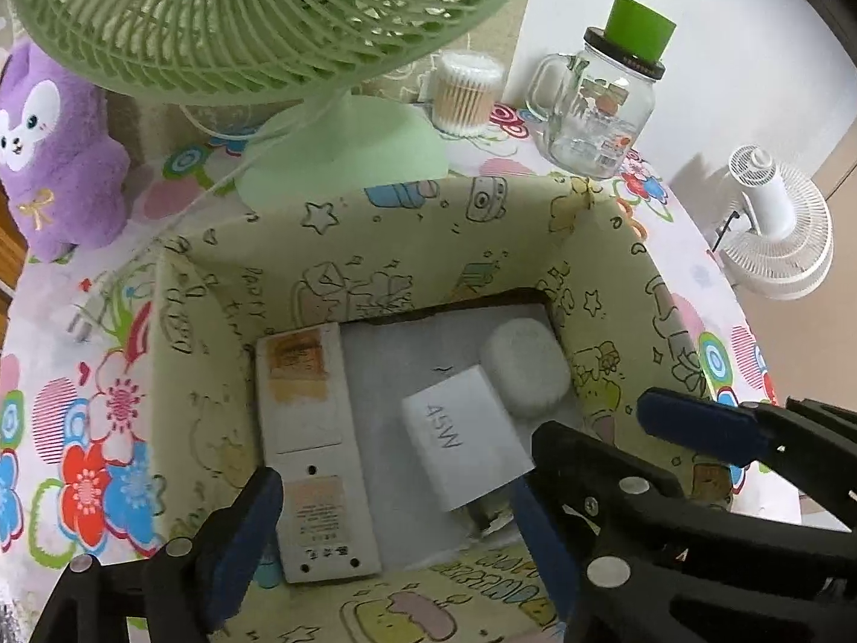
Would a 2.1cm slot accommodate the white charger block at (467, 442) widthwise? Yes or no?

no

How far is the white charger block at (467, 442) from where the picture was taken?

about 16.1cm

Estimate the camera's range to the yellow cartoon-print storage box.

about 14.7cm

